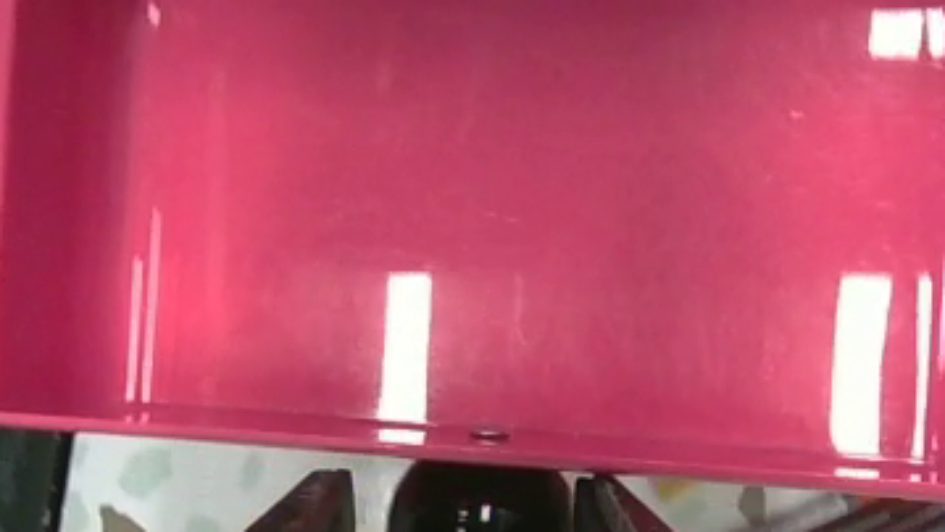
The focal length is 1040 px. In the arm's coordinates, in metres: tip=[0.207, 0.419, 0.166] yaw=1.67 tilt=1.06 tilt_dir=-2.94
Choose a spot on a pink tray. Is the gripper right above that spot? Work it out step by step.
Pink tray: pixel (633, 117)
Going straight down, the gripper lands at: (467, 498)
Error right in the picture ~ 0.027 m
Error up in the picture ~ 0.065 m
Picture right, in the arm's axes = (cos(yaw), sin(yaw)) = (cos(1.67), sin(1.67)) = (-0.099, 0.995)
Picture up, in the arm's axes = (-sin(yaw), cos(yaw)) = (-0.995, -0.099)
Move = error right * picture right + error up * picture up = 0.027 * (-0.099, 0.995) + 0.065 * (-0.995, -0.099) = (-0.067, 0.020) m
Target = tip + move = (0.207, 0.419) + (-0.067, 0.020) = (0.140, 0.439) m
Length of the move = sqrt((-0.067)**2 + 0.020**2) = 0.070 m
Lined up (within 0.02 m)? 0.070 >= 0.02, so no
